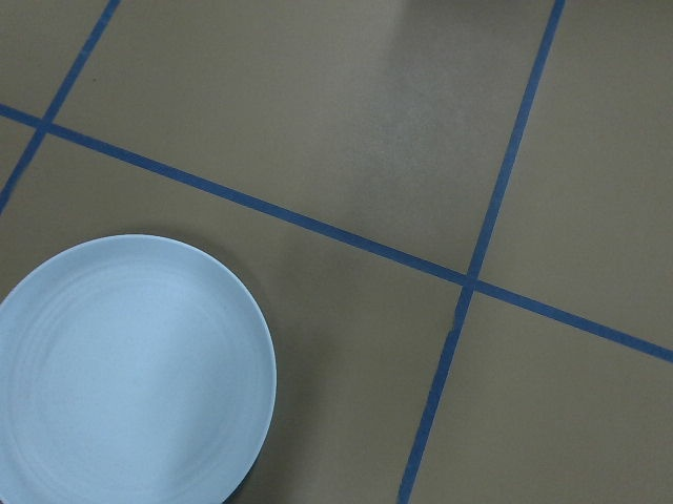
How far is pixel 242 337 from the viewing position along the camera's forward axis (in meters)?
0.392

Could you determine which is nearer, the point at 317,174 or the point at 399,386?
the point at 399,386

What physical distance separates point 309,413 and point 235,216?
17.8cm

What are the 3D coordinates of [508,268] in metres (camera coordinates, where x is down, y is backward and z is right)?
(0.016, -0.425, 0.149)

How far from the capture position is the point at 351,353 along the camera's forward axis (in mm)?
404

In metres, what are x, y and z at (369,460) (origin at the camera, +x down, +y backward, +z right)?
(0.168, -0.387, 0.025)

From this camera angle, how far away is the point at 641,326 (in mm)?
419

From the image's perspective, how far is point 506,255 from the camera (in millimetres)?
427

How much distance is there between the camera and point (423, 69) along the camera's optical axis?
46.2 cm

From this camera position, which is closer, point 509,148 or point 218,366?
point 218,366

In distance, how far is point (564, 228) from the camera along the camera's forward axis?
435mm

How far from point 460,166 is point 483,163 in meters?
0.022

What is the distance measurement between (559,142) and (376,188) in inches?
7.02

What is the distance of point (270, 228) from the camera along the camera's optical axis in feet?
1.391

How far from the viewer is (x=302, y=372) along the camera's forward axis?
400 millimetres

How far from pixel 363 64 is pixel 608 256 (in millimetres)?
284

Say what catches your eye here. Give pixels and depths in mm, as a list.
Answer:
- blue plate [130,373]: 391 mm
